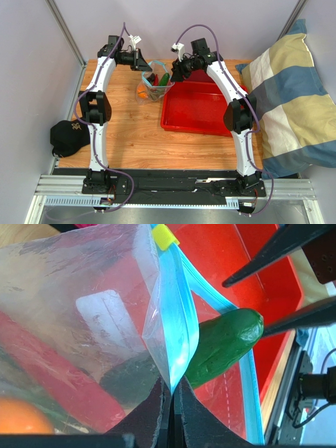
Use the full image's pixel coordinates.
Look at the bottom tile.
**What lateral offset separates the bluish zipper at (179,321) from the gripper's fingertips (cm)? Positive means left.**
-0.3

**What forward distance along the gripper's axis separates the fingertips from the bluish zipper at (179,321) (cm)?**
1.5

